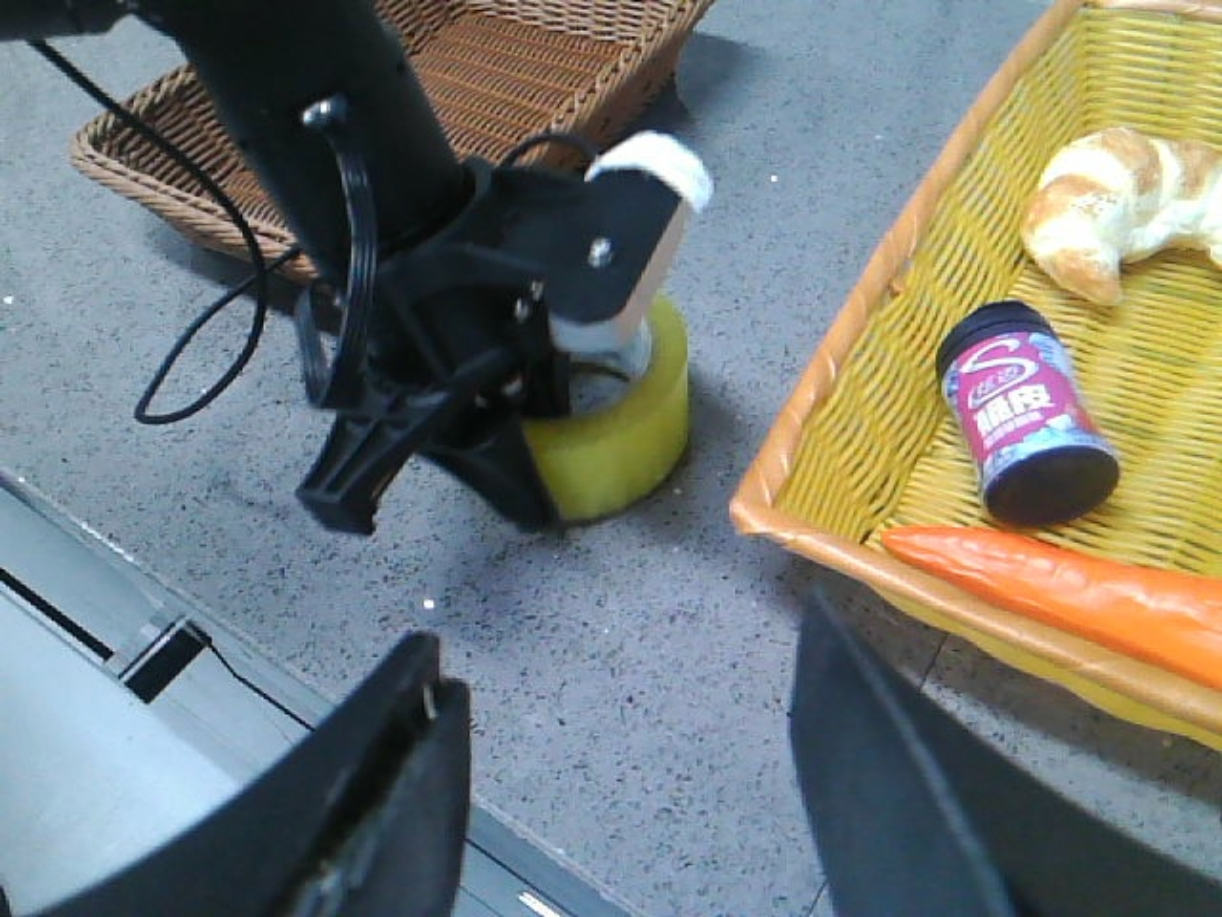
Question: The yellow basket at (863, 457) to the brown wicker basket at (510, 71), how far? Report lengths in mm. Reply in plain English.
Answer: Measured in 3D, the distance from the yellow basket at (863, 457) to the brown wicker basket at (510, 71) is 402 millimetres.

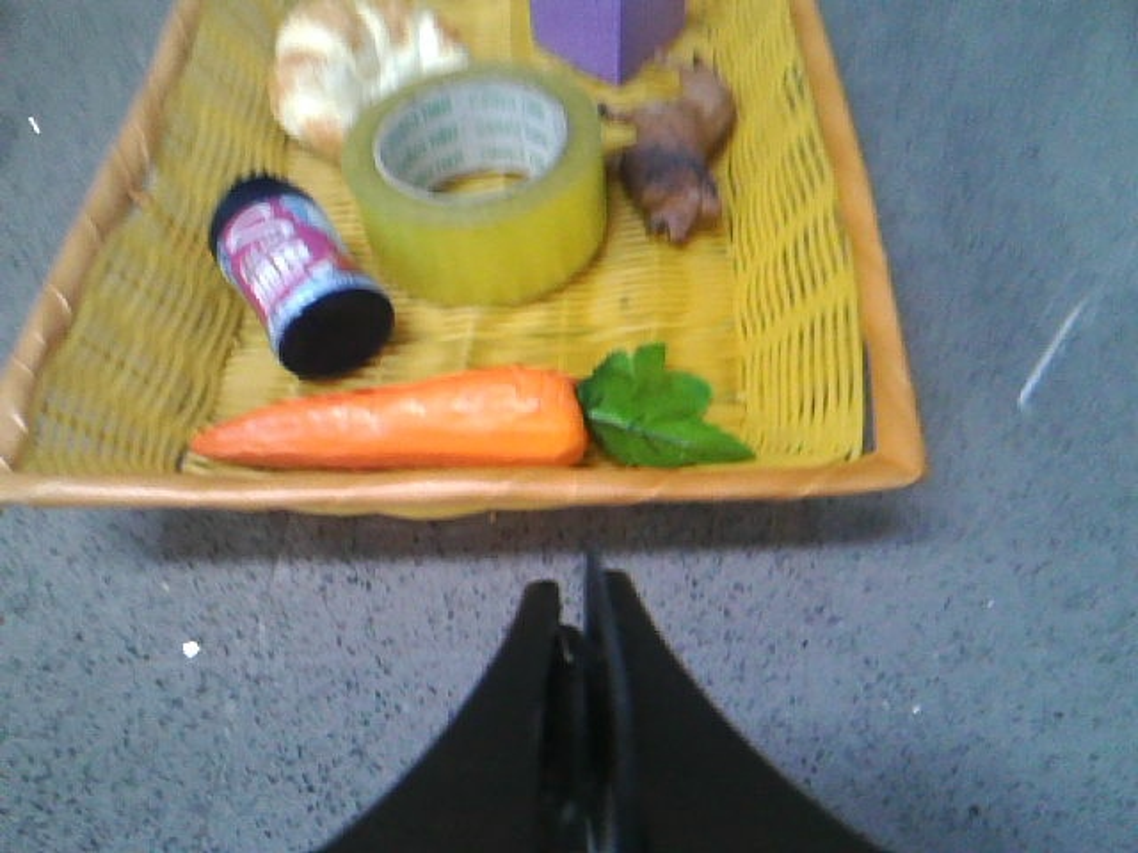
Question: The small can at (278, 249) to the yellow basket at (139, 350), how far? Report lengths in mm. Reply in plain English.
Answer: Measured in 3D, the distance from the small can at (278, 249) to the yellow basket at (139, 350) is 62 millimetres.

